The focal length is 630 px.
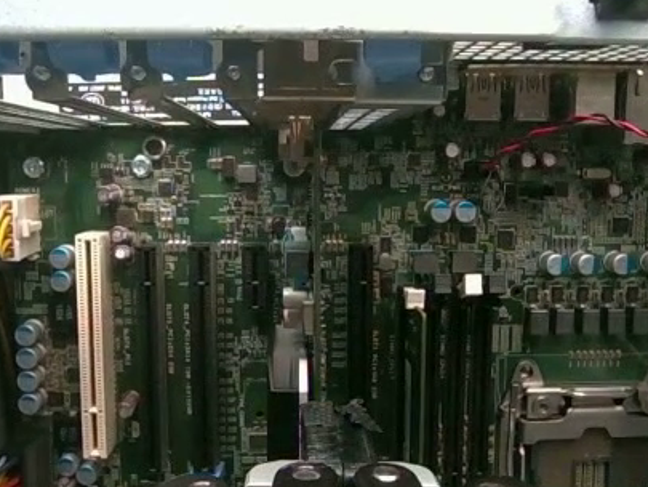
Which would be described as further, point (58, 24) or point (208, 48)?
point (208, 48)

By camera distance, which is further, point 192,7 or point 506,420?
point 506,420

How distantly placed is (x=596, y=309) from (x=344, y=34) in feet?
0.64

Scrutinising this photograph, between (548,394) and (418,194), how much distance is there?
9.6cm

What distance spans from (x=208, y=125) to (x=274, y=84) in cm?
10.6

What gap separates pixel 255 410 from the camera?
253 mm

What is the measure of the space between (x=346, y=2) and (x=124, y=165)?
16.8cm

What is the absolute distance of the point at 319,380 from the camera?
245mm

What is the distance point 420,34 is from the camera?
0.09 m

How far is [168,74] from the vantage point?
125 millimetres

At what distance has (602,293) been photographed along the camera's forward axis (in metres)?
0.25

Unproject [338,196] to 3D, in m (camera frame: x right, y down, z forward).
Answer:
(0.005, -0.018, 0.245)

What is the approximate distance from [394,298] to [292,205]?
0.179ft

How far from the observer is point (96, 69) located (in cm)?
12.4

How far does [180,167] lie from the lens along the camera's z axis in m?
0.24

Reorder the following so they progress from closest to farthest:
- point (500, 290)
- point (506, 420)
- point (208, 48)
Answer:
point (208, 48) → point (500, 290) → point (506, 420)

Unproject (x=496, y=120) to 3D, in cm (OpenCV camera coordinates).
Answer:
(6.3, -4.5, 23.1)

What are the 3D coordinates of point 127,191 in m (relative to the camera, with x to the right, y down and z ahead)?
(-0.076, -0.020, 0.240)

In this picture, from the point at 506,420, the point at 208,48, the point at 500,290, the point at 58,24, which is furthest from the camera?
the point at 506,420

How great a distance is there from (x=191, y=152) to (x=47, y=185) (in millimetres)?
57

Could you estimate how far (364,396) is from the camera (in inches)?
9.92

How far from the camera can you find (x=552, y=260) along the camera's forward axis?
0.802 ft
